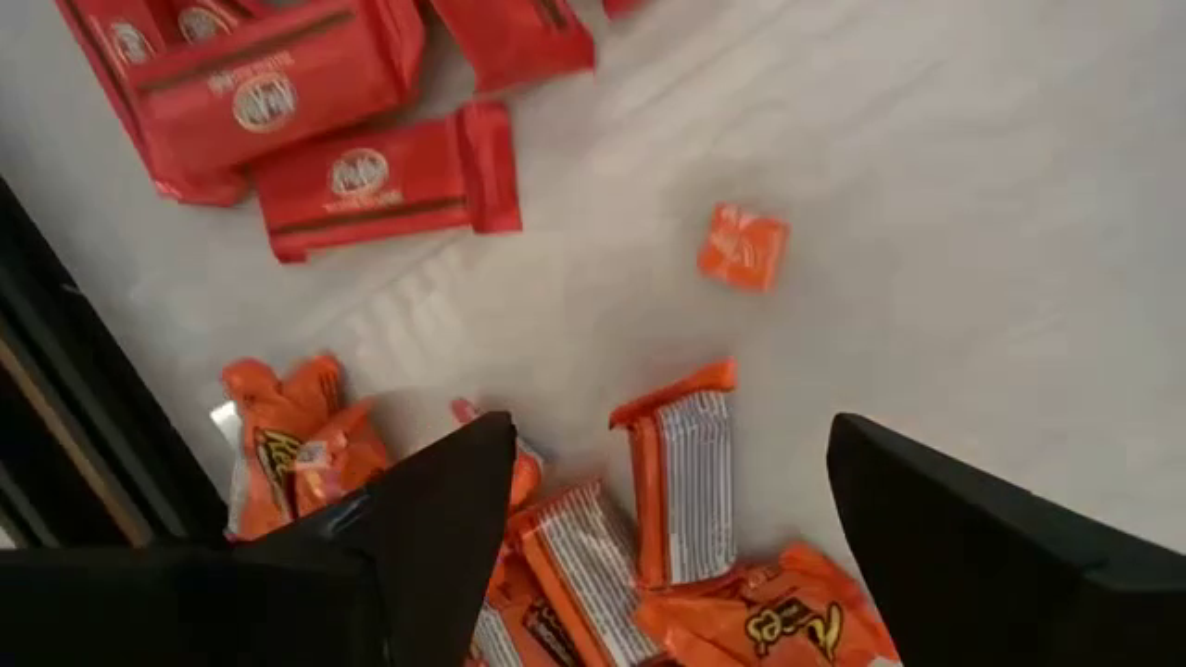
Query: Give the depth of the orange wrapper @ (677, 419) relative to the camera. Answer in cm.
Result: Approximately 17.5 cm
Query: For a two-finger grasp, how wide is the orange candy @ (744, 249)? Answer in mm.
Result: Approximately 20 mm
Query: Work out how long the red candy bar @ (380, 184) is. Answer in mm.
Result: Approximately 81 mm
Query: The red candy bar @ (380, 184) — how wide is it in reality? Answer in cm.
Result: Approximately 3.1 cm
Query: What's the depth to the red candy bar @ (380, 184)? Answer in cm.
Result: Approximately 18.4 cm
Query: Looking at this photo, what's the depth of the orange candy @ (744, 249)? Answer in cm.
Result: Approximately 16.9 cm
